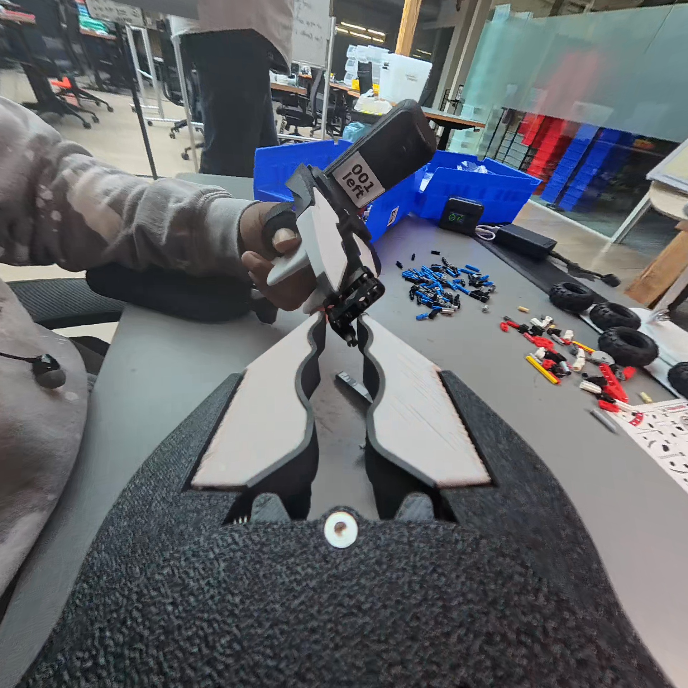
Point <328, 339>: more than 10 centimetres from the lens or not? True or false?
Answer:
true
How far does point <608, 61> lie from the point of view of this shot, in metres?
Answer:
3.232 metres
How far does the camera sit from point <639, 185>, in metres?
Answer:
3.596 metres
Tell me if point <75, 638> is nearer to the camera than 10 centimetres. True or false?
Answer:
true
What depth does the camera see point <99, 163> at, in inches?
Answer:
11.1 inches
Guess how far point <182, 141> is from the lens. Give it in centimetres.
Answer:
342.7 centimetres
